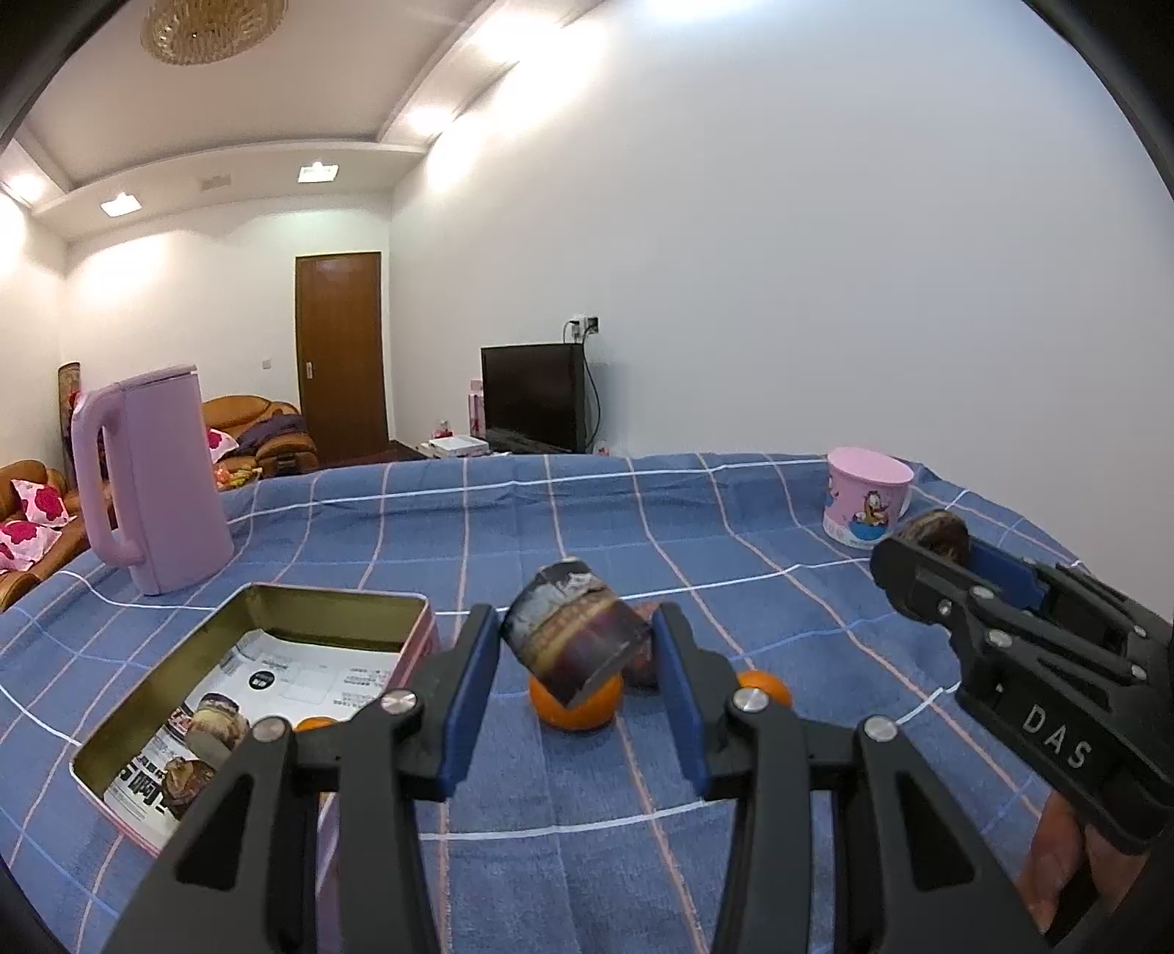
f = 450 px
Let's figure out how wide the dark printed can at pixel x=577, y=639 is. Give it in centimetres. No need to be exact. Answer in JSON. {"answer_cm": 3}
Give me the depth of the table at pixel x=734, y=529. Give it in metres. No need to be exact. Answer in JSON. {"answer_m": 0.45}
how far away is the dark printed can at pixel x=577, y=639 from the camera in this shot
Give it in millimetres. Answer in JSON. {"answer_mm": 107}
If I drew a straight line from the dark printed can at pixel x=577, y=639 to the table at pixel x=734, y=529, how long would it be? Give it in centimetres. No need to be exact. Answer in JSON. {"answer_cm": 38}
